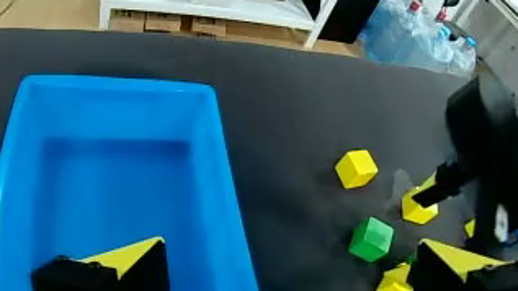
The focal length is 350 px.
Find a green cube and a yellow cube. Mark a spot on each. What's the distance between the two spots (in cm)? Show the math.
Green cube: pixel (370, 241), depth ≈ 30.2 cm
Yellow cube: pixel (357, 169), depth ≈ 36.0 cm
Difference in the image plane ≈ 6.1 cm
Depth difference = 36.0 − 30.2 = 5.8 cm
Distance = √(difference in the image plane² + depth difference²) = √(6.1² + 5.8²) = 8.4 cm
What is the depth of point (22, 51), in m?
0.301
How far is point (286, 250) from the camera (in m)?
0.297
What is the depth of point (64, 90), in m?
0.237
